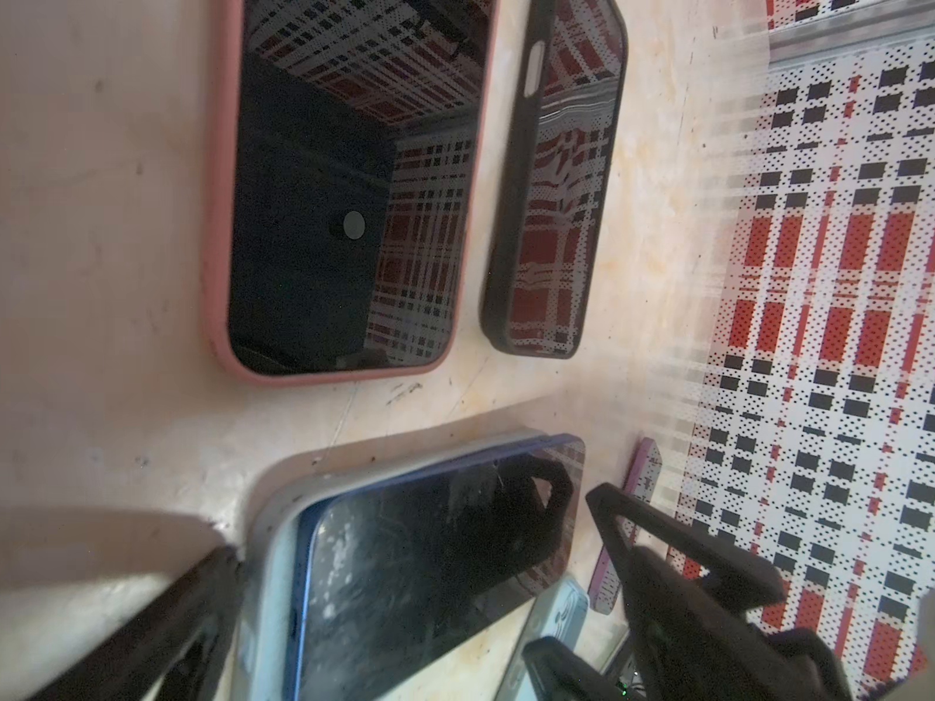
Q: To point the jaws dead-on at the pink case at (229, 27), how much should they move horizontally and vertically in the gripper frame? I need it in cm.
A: Left: 3.5 cm, up: 10.4 cm
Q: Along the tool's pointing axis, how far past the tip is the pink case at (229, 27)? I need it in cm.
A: 2.6 cm
